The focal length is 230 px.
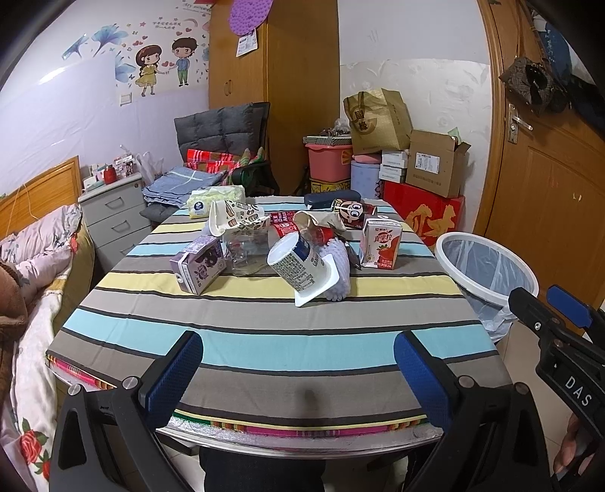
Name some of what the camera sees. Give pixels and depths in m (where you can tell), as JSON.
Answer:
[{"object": "bed", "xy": [34, 265]}, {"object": "red cartoon can", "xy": [354, 210], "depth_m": 0.417}, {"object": "striped cloth", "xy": [265, 333], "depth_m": 0.227}, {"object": "purple carton", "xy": [199, 265], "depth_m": 0.271}, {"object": "red strawberry carton", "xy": [380, 244], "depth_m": 0.305}, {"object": "tissue pack", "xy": [214, 196]}]

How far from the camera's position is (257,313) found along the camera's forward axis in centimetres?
25.3

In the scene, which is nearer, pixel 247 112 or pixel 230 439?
pixel 230 439

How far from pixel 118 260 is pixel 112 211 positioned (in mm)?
277

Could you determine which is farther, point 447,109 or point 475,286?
point 447,109

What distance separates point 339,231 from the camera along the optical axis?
36.6 centimetres

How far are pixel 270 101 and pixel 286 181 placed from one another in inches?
17.59

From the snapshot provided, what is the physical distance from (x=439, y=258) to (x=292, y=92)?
1109mm

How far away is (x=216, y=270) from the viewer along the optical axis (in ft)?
1.00

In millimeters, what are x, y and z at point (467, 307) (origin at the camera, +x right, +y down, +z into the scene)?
(221, 55, 243)

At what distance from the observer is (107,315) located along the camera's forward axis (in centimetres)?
23.0

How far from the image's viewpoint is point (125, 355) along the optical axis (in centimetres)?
18.4

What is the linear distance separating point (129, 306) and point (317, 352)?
0.817ft

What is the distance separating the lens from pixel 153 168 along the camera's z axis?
3.818ft

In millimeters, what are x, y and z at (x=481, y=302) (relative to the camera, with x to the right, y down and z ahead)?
(275, 57, 269)

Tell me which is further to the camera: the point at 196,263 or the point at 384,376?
the point at 196,263

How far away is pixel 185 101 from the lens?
4.018 feet

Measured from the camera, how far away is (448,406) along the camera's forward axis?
0.06 m
